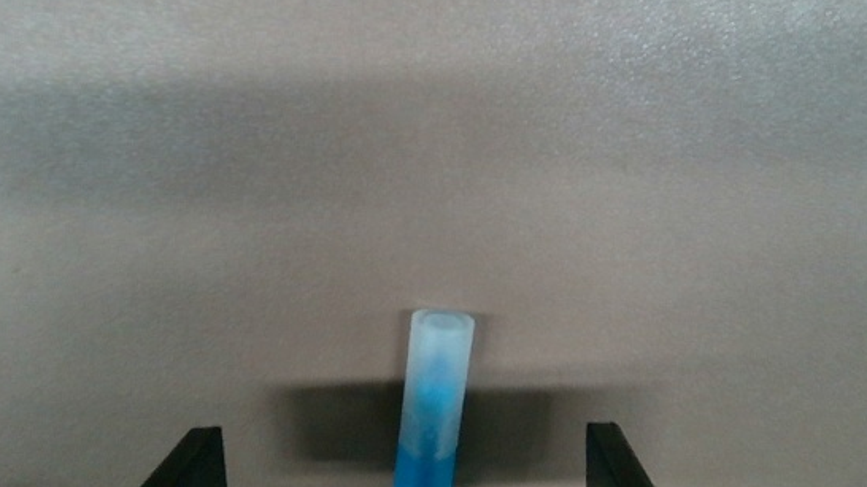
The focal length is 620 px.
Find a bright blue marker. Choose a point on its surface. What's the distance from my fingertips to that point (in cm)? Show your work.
Where the fingertips would meet: pixel (406, 435), depth ≈ 16.4 cm
Bright blue marker: pixel (431, 471), depth ≈ 15.1 cm
Ahead = object depth − fingertip depth = 15.1 − 16.4 = -1.3 cm
Right of the fingertips ≈ 0.7 cm
Down from the fingertips ≈ 0.5 cm
Straight-line distance = √(ahead² + right² + down²) = √((-1.3)² + 0.7² + 0.5²) = 1.6 cm
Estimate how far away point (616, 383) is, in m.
0.157
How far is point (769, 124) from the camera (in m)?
0.142
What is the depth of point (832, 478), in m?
0.162
